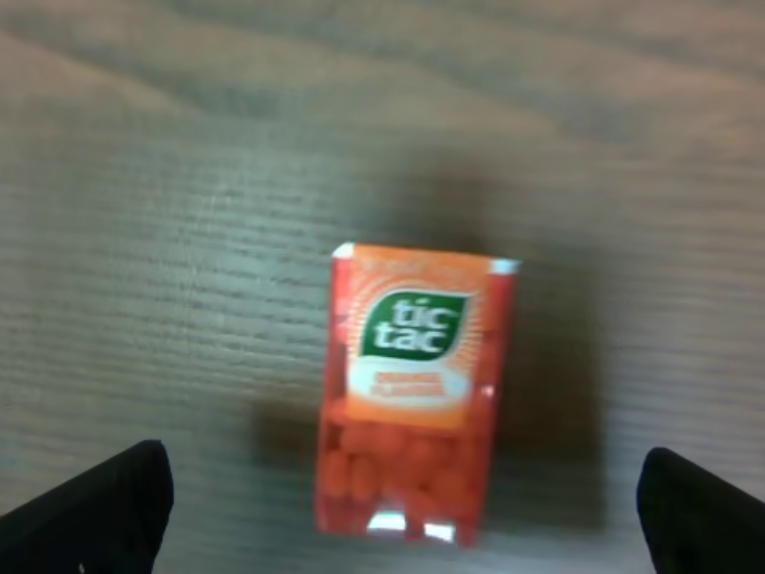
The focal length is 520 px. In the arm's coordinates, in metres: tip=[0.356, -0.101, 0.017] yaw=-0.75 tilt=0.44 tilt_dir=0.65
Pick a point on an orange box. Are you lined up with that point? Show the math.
Orange box: at (415, 407)
Where the gripper would land: (394, 463)
Gap right in the picture ≈ 0.004 m
Gap up in the picture ≈ 0.012 m
Picture right, in the arm's axes = (cos(yaw), sin(yaw)) = (cos(-0.75), sin(-0.75)) = (0.732, -0.682)
Picture up, in the arm's axes = (-sin(yaw), cos(yaw)) = (0.682, 0.732)
Move = gap right × picture right + gap up × picture up = 0.004 × (0.732, -0.682) + 0.012 × (0.682, 0.732) = (0.011, 0.006) m
Goal = tip + move = (0.356, -0.101) + (0.011, 0.006) = (0.367, -0.095) m
Length of the move = √(0.011² + 0.006²) = 0.013 m
Lined up (within 0.02 m)? 0.013 < 0.02, so yes
